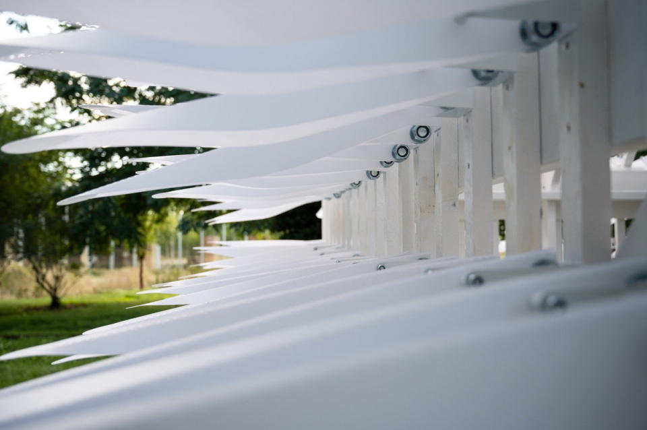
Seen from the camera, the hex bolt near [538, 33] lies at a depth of 65 cm.
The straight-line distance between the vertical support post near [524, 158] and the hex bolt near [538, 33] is 14 cm.
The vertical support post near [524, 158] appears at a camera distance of 76 cm.
